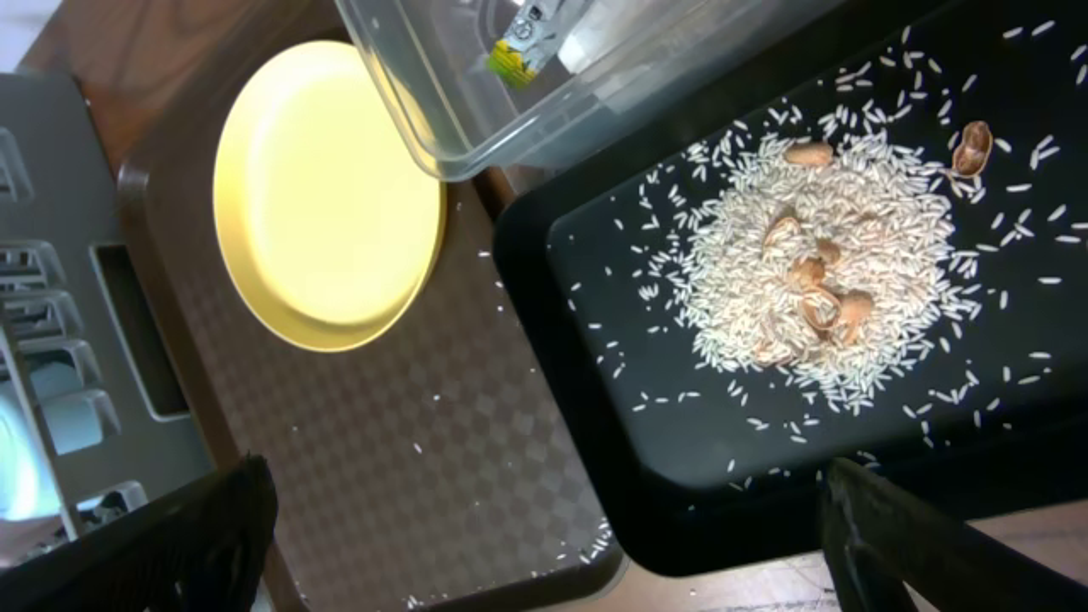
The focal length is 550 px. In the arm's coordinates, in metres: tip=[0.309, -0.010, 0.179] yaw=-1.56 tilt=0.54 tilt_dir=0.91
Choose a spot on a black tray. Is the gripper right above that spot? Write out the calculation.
Black tray: pixel (697, 527)
Spot straight below the gripper: (704, 341)
Gap right in the picture ≈ 0.001 m
Gap up in the picture ≈ -0.091 m
Picture right, in the arm's axes = (cos(yaw), sin(yaw)) = (cos(-1.56), sin(-1.56)) = (0.011, -1.000)
Picture up, in the arm's axes = (-sin(yaw), cos(yaw)) = (1.000, 0.011)
Move = gap right · picture right + gap up · picture up = 0.001 · (0.011, -1.000) + (-0.091) · (1.000, 0.011) = (-0.091, -0.002) m
New position = tip + move = (0.309, -0.010) + (-0.091, -0.002) = (0.218, -0.012) m
Distance to move = √((-0.091)² + (-0.002)²) = 0.091 m
Lined up (within 0.02 m)? 0.091 ≥ 0.02, so no
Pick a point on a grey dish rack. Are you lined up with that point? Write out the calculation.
Grey dish rack: pixel (77, 322)
Spot straight below the gripper: (704, 341)
Gap right in the picture ≈ -0.428 m
Gap up in the picture ≈ -0.012 m, ignoring height (the point only appears above the landing spot because of the viewpoint)
Picture right, in the arm's axes = (cos(yaw), sin(yaw)) = (cos(-1.56), sin(-1.56)) = (0.011, -1.000)
Picture up, in the arm's axes = (-sin(yaw), cos(yaw)) = (1.000, 0.011)
Move = gap right · picture right + gap up · picture up = -0.428 · (0.011, -1.000) + (-0.012) · (1.000, 0.011) = (-0.017, 0.428) m
New position = tip + move = (0.309, -0.010) + (-0.017, 0.428) = (0.292, 0.418) m
Distance to move = √((-0.017)² + 0.428²) = 0.428 m
Lined up (within 0.02 m)? 0.428 ≥ 0.02, so no
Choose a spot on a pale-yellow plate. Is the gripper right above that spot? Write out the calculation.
Pale-yellow plate: pixel (330, 206)
Spot straight below the gripper: (704, 341)
Gap right in the picture ≈ -0.232 m
Gap up in the picture ≈ 0.070 m
Picture right, in the arm's axes = (cos(yaw), sin(yaw)) = (cos(-1.56), sin(-1.56)) = (0.011, -1.000)
Picture up, in the arm's axes = (-sin(yaw), cos(yaw)) = (1.000, 0.011)
Move = gap right · picture right + gap up · picture up = -0.232 · (0.011, -1.000) + 0.070 · (1.000, 0.011) = (0.067, 0.233) m
New position = tip + move = (0.309, -0.010) + (0.067, 0.233) = (0.376, 0.223) m
Distance to move = √(0.067² + 0.233²) = 0.242 m
Lined up (within 0.02 m)? 0.242 ≥ 0.02, so no
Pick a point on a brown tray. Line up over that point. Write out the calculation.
Brown tray: pixel (444, 526)
Spot straight below the gripper: (704, 341)
Gap right in the picture ≈ -0.151 m
Gap up in the picture ≈ -0.128 m
Picture right, in the arm's axes = (cos(yaw), sin(yaw)) = (cos(-1.56), sin(-1.56)) = (0.011, -1.000)
Picture up, in the arm's axes = (-sin(yaw), cos(yaw)) = (1.000, 0.011)
Move = gap right · picture right + gap up · picture up = -0.151 · (0.011, -1.000) + (-0.128) · (1.000, 0.011) = (-0.130, 0.150) m
New position = tip + move = (0.309, -0.010) + (-0.130, 0.150) = (0.179, 0.140) m
Distance to move = √((-0.130)² + 0.150²) = 0.198 m
Lined up to begin with (within 0.02 m)? 0.198 ≥ 0.02, so no
